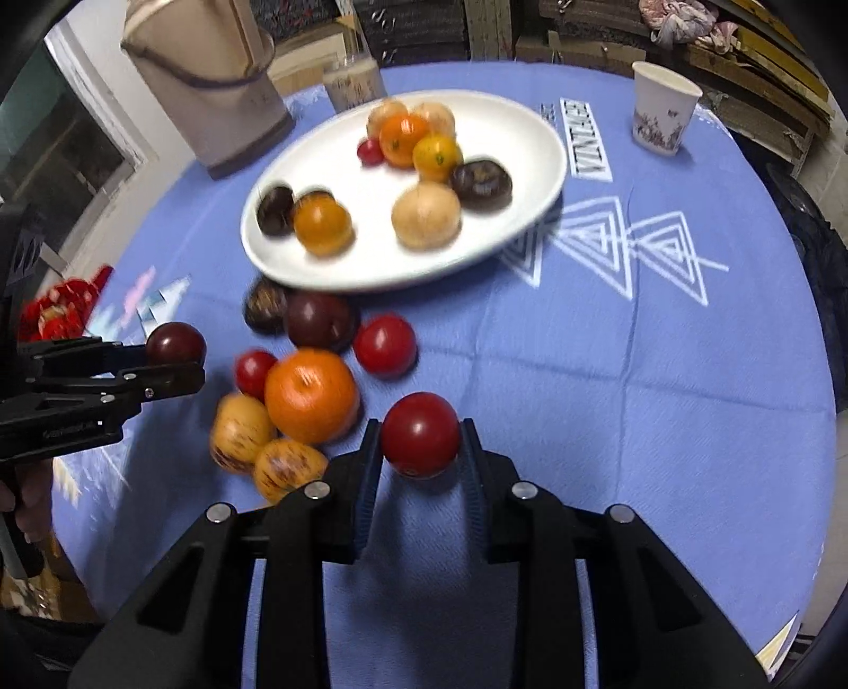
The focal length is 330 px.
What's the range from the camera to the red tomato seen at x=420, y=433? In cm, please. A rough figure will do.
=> 11 centimetres
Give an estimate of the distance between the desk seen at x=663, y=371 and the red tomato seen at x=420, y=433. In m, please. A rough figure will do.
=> 0.14 metres
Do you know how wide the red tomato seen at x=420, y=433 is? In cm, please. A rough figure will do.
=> 3 centimetres
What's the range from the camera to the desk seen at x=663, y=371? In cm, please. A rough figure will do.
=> 14 centimetres
